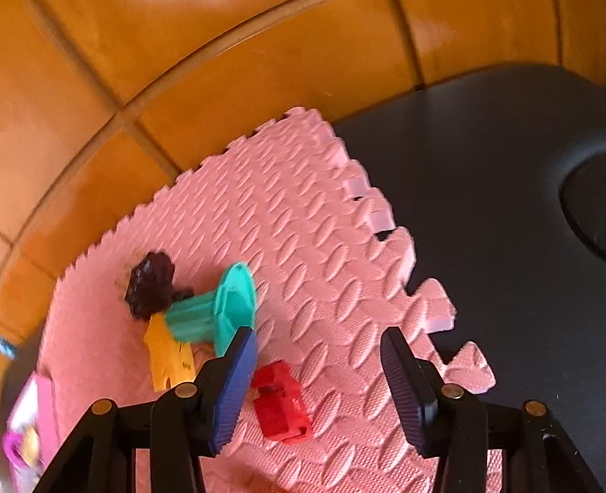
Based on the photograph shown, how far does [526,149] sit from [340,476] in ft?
0.960

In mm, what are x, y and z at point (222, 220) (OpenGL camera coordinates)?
(-80, 26, -288)

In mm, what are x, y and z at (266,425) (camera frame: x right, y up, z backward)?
(-18, -86, -125)

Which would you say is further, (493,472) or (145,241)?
(145,241)

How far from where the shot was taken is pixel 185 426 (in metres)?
0.063

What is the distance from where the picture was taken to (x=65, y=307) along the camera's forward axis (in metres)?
0.370

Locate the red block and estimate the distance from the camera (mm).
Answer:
[279, 405], 129 mm

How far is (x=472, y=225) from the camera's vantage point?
6.90 inches

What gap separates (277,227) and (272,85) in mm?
217

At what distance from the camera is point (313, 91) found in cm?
36.3

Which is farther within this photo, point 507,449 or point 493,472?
point 493,472

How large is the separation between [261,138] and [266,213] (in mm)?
142

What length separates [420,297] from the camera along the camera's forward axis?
0.162 metres

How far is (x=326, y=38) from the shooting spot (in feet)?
1.023

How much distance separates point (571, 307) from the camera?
0.399ft

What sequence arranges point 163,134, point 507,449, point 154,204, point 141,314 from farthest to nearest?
point 154,204, point 163,134, point 141,314, point 507,449

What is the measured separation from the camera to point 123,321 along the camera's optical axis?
0.272 m

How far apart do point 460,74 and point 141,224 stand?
52.9 cm
